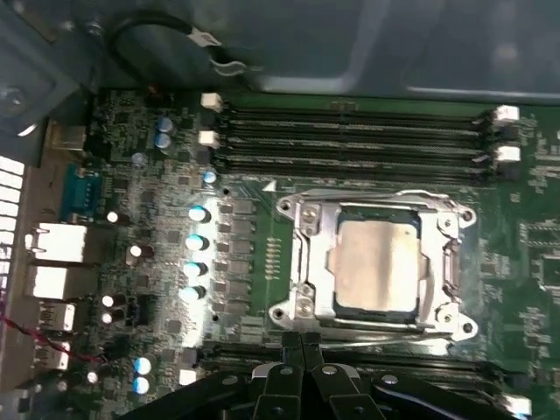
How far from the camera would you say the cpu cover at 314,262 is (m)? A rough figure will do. Close to 0.17 m.
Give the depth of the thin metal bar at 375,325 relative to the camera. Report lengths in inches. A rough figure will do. Looks like 7 in.
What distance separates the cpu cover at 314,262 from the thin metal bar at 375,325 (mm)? My estimate is 44 mm.
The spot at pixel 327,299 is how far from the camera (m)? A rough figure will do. Depth: 0.17 m.
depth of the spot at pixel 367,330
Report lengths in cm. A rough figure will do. Close to 17 cm.
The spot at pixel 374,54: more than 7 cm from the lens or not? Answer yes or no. Yes.
